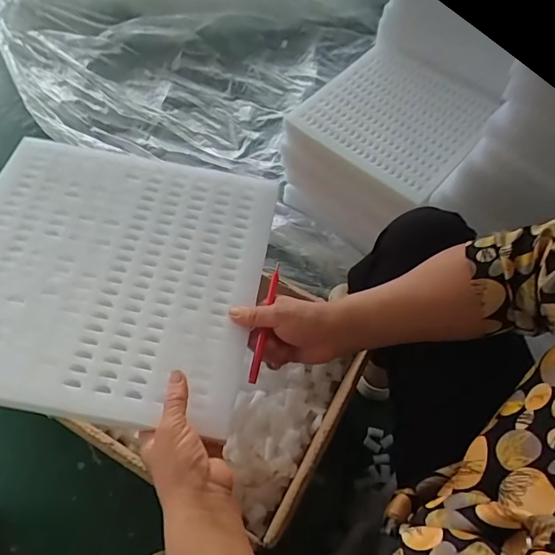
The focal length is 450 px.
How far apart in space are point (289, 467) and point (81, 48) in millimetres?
1519

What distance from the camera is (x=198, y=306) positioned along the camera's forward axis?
50.1 cm

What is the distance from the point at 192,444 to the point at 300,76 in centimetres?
134.3

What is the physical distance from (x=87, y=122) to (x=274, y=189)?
3.194 ft

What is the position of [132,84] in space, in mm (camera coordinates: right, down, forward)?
(-473, -629, 1475)

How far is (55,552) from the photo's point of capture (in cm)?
79.2

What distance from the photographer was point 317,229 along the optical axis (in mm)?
1033

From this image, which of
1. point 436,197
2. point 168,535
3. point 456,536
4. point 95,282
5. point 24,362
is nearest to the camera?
point 456,536

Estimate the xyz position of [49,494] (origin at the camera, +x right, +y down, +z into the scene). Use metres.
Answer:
(-0.420, 0.400, 0.835)

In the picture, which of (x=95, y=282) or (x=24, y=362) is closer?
(x=24, y=362)

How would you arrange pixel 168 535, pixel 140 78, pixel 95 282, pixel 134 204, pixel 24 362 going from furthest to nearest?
1. pixel 140 78
2. pixel 134 204
3. pixel 95 282
4. pixel 24 362
5. pixel 168 535

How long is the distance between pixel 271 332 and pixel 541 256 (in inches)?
10.47

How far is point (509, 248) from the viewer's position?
429mm

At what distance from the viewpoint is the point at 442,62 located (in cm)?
101.9

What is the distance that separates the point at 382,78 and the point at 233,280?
68.1 centimetres

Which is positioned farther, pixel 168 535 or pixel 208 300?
pixel 208 300

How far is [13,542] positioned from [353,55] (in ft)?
5.01

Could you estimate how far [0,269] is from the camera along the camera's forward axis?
50.2 cm

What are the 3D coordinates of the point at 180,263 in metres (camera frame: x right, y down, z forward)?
(-0.112, -0.017, 0.528)

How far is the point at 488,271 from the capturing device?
43.4 centimetres

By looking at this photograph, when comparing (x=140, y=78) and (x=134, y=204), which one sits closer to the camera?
(x=134, y=204)

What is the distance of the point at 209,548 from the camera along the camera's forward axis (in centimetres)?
35.4

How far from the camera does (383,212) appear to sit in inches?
35.56
